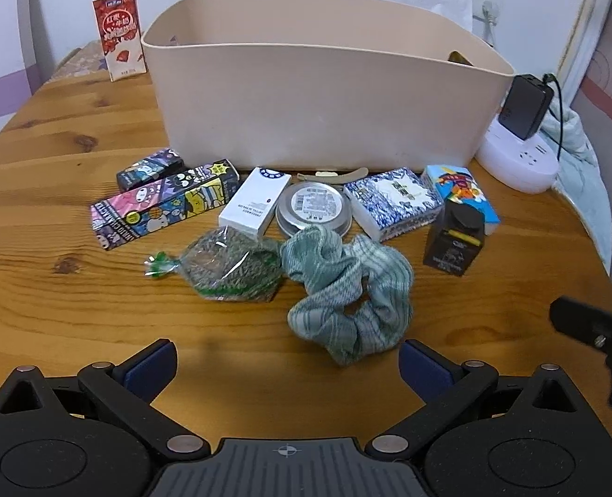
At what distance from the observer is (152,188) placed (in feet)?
0.759

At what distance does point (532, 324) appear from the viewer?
217mm

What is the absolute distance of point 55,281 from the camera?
0.668 ft

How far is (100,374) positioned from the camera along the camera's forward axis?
81mm

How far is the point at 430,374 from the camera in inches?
4.23

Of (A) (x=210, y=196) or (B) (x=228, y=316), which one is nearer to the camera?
(B) (x=228, y=316)

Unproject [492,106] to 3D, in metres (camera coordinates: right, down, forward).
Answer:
(0.150, -0.114, 0.232)

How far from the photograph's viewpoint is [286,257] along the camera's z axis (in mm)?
191

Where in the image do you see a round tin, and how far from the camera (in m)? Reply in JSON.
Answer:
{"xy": [315, 209], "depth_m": 0.235}

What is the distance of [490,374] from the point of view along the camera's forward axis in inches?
3.31

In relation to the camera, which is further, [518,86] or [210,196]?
[518,86]

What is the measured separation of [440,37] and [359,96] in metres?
0.216

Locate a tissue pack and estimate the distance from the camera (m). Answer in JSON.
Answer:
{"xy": [459, 190], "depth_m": 0.261}

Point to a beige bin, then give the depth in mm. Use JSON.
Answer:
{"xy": [326, 90], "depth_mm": 210}

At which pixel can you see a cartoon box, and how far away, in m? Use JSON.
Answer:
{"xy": [165, 209], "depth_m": 0.231}

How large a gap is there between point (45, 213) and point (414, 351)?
30.1 centimetres

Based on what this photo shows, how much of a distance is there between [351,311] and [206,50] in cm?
18.0

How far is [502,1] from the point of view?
0.493 meters

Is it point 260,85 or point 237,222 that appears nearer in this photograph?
point 260,85

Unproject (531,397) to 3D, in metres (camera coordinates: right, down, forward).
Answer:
(0.058, 0.037, 0.068)

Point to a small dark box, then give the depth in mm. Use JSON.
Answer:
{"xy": [150, 169], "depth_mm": 245}

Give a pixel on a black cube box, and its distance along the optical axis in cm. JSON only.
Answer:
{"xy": [455, 244], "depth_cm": 21.5}

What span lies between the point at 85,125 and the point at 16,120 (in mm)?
159
